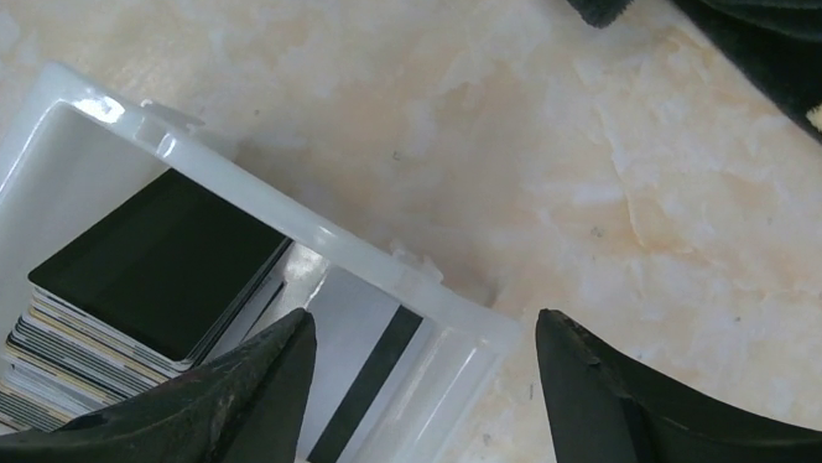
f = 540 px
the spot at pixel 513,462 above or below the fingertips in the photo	Below
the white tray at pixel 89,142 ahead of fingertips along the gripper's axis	5.6 cm
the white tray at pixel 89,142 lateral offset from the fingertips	Left: 11.0 cm
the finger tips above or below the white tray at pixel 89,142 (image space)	Below
